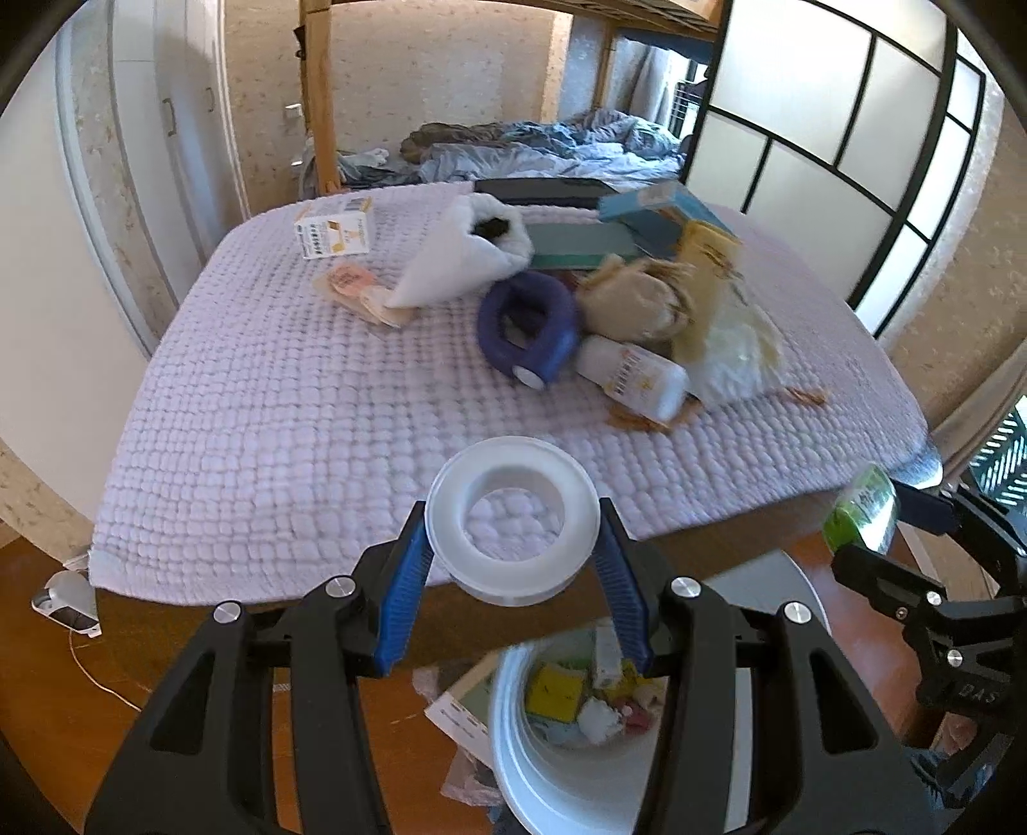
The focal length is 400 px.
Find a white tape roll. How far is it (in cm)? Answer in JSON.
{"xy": [533, 465], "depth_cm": 11.9}
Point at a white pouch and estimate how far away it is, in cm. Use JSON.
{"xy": [454, 262], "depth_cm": 19.7}
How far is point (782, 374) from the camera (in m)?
0.220
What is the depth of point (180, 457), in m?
0.165
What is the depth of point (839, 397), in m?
0.239
